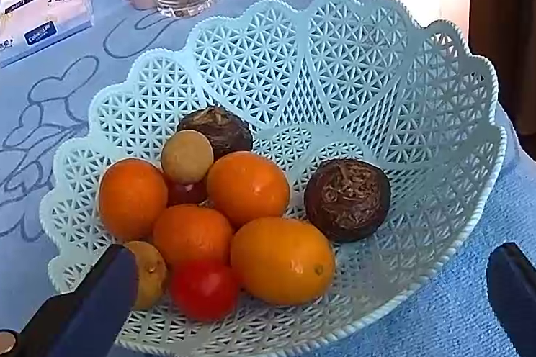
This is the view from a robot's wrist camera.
Input: After turning the picture upside down, would the dark brown rough-skinned fruit at (x=347, y=192) end up nearer the top edge than the red tomato at (x=203, y=286)?
Output: no
Input: If the wrist camera were aimed at the dark brown rough-skinned fruit at (x=347, y=192), which way should it pan to aim at the red tomato at (x=203, y=286), left or right?
Output: left
Input: If the robot pushed the red tomato at (x=203, y=286) sideways toward the dark brown rough-skinned fruit at (x=347, y=192), would it push to the right or left, as seen by the camera?
Output: right
